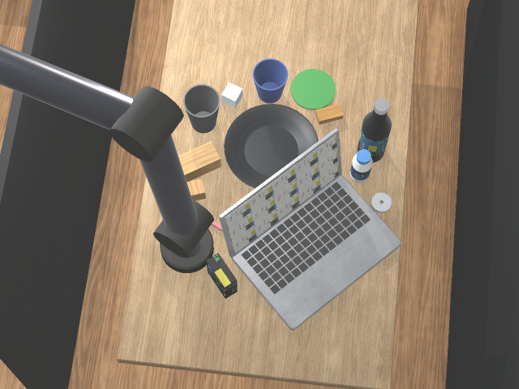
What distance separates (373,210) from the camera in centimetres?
248.1

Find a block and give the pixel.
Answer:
[329,113]

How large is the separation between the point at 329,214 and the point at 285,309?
0.758 feet

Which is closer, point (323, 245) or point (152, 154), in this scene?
point (152, 154)

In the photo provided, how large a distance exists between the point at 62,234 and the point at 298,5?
80.5 cm

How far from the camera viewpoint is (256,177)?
2507 millimetres

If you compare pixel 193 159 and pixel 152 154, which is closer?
pixel 152 154

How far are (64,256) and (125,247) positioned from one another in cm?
40.9

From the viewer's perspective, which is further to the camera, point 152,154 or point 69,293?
point 69,293

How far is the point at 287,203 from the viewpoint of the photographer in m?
2.428

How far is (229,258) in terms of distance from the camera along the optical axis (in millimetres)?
2452

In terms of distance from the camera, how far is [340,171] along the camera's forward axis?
2.492m

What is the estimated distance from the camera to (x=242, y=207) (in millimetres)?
2305

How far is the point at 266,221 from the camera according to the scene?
7.952 ft

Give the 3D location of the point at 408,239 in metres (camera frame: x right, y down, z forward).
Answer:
(0.425, 0.128, 3.324)

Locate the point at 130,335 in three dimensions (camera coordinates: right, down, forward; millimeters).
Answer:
(-264, 289, 2391)

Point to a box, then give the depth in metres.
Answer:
[221, 275], 2.348 metres

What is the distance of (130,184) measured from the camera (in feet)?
11.088

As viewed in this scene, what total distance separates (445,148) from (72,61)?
3.962ft
